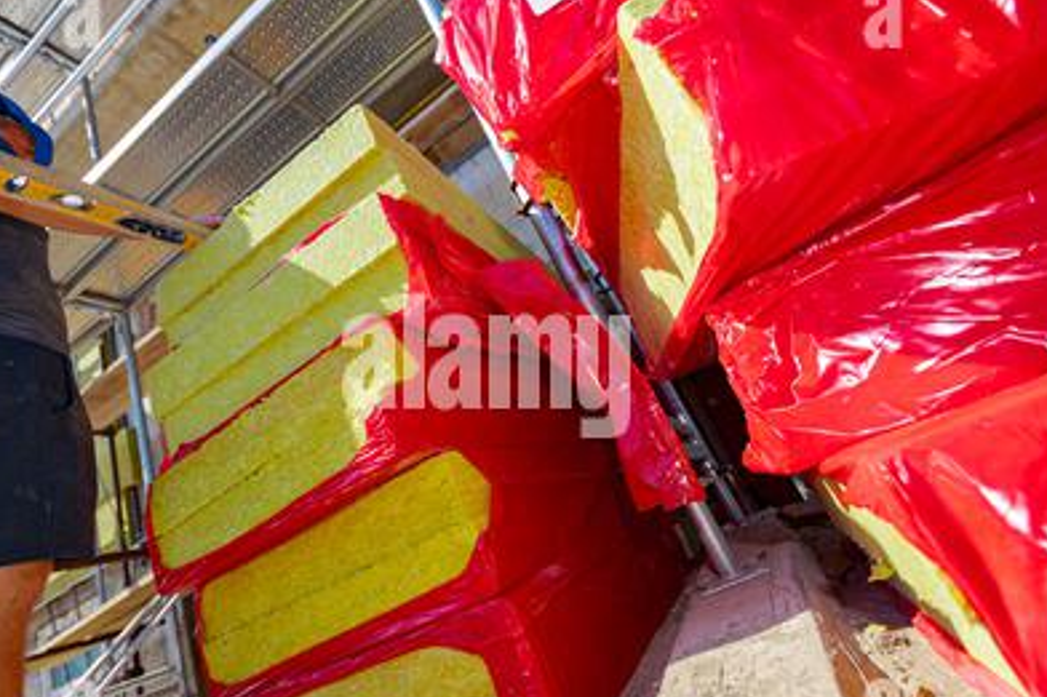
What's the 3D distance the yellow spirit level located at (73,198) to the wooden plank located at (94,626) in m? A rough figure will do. Roughly 1.9 meters.
